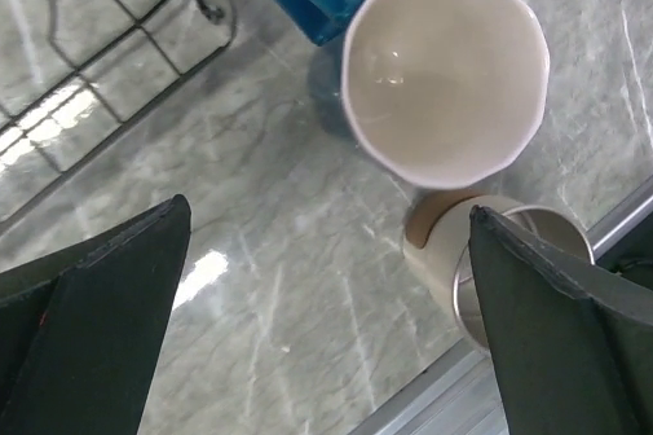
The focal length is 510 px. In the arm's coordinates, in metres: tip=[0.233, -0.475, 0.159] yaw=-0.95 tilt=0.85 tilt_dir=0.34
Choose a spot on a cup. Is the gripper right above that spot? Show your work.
Cup: at (458, 20)
Going straight down, the gripper lands at: (265, 166)
Offset right in the image ≈ 0.062 m
Offset up in the image ≈ 0.066 m
Image right, in the arm's axes = (cos(yaw), sin(yaw)) = (cos(-0.95), sin(-0.95)) = (0.582, -0.813)
Image up, in the arm's axes = (-sin(yaw), cos(yaw)) = (0.813, 0.582)
Move = offset right * image right + offset up * image up = 0.062 * (0.582, -0.813) + 0.066 * (0.813, 0.582) = (0.090, -0.012) m
New position = tip + move = (0.233, -0.475) + (0.090, -0.012) = (0.323, -0.487) m
Length of the move = sqrt(0.090^2 + (-0.012)^2) = 0.091 m
Lined up (within 0.02 m)? 0.091 >= 0.02, so no
